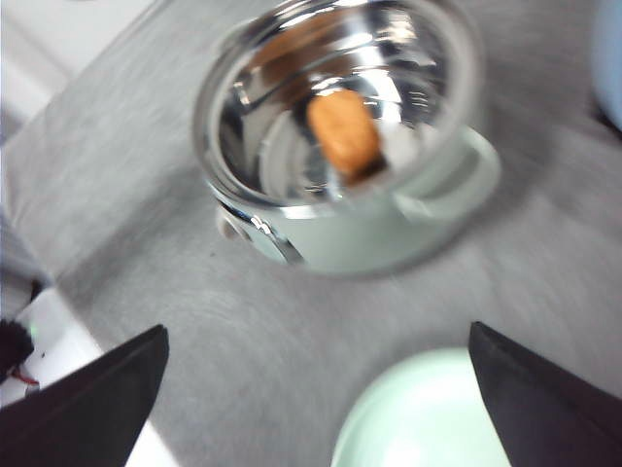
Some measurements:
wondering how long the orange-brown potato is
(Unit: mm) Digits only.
76
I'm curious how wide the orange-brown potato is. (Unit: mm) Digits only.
50
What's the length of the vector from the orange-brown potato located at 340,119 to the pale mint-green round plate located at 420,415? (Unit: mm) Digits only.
248
